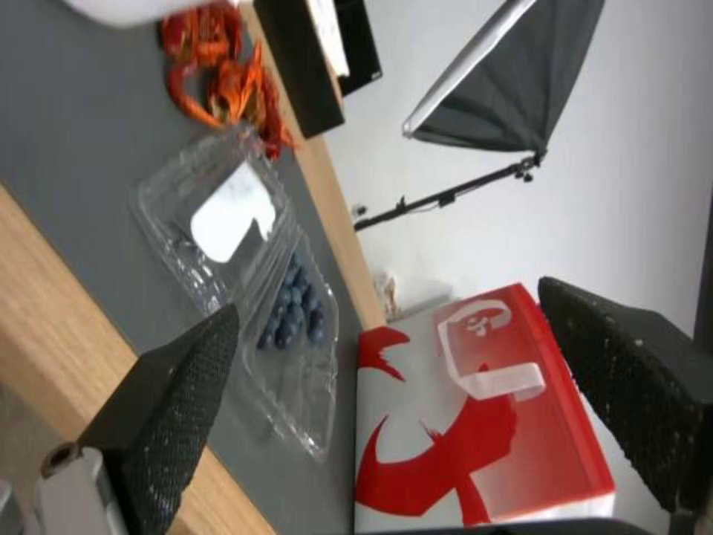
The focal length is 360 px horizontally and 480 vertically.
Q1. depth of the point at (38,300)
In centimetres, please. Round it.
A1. 16 cm

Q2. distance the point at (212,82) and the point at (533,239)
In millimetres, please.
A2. 3128 mm

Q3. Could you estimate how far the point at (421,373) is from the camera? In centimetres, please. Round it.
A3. 52 cm

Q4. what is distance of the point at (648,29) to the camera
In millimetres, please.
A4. 2239 mm

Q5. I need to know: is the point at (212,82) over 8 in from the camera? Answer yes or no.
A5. Yes

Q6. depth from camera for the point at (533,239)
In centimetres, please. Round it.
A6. 300 cm

